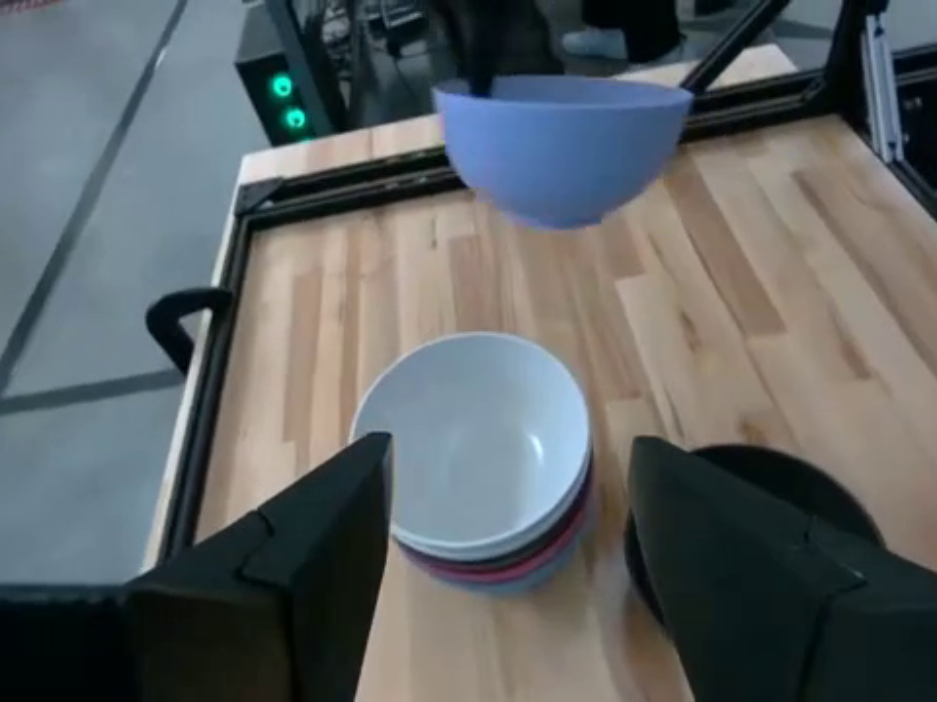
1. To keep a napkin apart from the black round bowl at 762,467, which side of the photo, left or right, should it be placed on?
left
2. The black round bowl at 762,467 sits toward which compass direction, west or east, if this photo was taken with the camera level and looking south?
west
